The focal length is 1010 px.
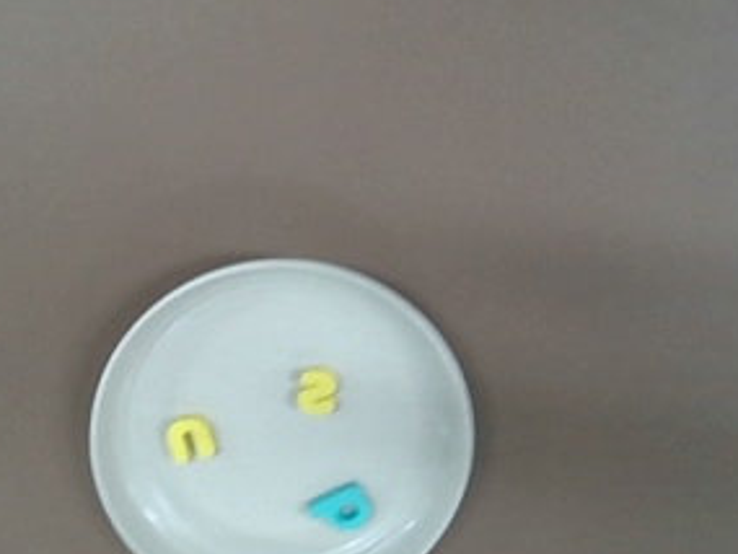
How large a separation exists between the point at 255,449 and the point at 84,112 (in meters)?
0.200

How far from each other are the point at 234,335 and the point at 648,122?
0.794ft

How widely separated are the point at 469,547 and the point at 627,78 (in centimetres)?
27.1

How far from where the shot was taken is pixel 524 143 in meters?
0.521

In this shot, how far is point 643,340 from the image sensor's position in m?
0.551

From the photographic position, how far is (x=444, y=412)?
1.764 feet

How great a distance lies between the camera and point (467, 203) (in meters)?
0.526

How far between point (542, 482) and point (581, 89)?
217 mm

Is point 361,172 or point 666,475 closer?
point 361,172

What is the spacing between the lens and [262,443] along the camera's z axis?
0.545 metres

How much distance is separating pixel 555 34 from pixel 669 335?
0.174m

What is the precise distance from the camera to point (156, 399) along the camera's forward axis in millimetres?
532

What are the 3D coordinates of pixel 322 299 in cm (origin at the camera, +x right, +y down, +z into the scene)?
(-2.5, 1.1, 52.2)

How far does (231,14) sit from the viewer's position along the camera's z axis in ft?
1.625

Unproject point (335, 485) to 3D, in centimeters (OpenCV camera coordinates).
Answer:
(-1.9, 11.4, 55.3)

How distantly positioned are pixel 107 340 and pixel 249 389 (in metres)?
0.080

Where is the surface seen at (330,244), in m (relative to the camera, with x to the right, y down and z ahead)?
(-0.021, -0.017, 0.526)

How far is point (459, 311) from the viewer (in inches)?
21.25

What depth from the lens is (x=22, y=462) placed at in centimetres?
54.3

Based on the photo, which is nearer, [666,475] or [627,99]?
[627,99]
